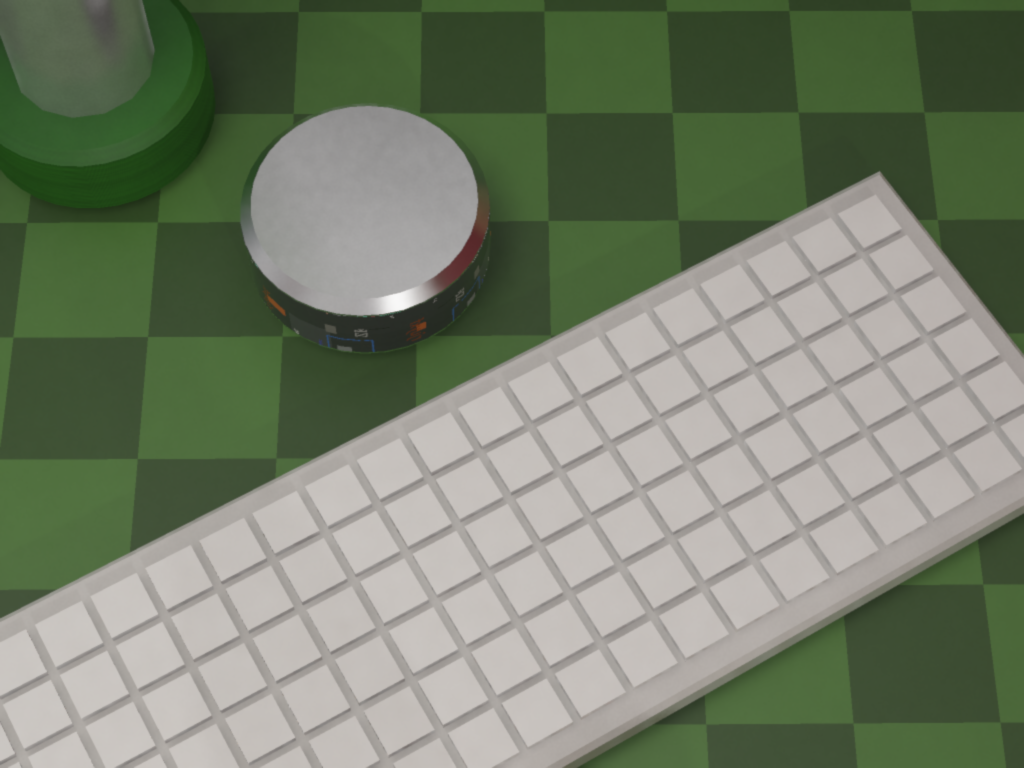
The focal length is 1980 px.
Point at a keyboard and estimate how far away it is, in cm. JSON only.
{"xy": [559, 528], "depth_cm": 63.6}
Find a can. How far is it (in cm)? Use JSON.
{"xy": [366, 227], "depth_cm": 66.5}
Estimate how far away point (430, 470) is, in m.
0.645
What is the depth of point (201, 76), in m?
0.697
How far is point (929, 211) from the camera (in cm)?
71.1
